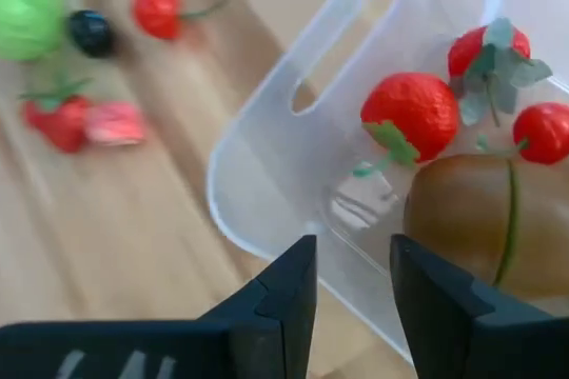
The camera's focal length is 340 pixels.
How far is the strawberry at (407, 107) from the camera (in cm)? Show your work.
Actual size ≈ 3.9 cm
Edges: (375, 88), (455, 136)
Size in the image = √((455 − 375)² + (136 − 88)²) = 93 px
Distance from the camera = focal length × actual size ÷ size in the image = 340 × 3.9 ÷ 93 = 14.3 cm
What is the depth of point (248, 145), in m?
0.187
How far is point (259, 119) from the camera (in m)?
0.186
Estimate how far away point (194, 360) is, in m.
0.036
